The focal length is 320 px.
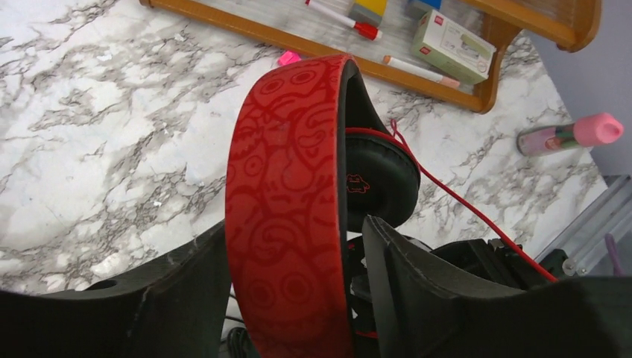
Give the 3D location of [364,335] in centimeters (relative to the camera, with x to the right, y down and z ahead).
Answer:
(2.9, 10.0, 21.1)

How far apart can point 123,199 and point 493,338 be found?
41.1cm

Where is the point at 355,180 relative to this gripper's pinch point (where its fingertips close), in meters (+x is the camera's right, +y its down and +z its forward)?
(0.031, -0.021, 0.061)

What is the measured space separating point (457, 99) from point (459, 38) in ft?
0.276

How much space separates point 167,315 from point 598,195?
75.1cm

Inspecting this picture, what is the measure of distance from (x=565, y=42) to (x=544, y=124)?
229 mm

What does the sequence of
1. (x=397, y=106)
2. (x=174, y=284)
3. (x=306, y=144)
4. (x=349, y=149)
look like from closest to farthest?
(x=174, y=284) < (x=306, y=144) < (x=349, y=149) < (x=397, y=106)

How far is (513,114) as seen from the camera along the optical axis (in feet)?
1.765

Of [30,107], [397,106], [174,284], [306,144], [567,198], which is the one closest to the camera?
[174,284]

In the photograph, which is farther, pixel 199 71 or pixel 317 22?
pixel 317 22

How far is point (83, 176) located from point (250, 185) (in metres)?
0.357

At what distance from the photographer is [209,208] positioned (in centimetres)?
39.7

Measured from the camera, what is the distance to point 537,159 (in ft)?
1.799

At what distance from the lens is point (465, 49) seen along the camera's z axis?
0.450 m

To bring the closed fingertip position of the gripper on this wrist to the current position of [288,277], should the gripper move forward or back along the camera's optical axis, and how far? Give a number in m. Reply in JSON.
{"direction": "back", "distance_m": 0.055}

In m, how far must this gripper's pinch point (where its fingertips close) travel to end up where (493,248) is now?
0.122

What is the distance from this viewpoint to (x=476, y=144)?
0.514 meters

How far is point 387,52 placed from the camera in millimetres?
458

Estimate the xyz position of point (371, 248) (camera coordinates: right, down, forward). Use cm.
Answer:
(2.0, 2.6, 12.6)

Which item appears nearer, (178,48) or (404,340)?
(404,340)

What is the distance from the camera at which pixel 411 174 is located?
202 millimetres

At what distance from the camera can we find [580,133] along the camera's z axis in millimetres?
440

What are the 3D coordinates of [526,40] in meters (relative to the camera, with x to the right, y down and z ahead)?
(0.361, -0.248, 0.555)

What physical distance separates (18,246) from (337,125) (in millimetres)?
416

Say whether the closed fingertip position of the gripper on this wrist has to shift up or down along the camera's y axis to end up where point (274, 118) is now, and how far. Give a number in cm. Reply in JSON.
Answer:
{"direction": "up", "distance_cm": 4.0}

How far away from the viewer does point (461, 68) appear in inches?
17.82

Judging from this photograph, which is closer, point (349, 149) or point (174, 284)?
point (174, 284)
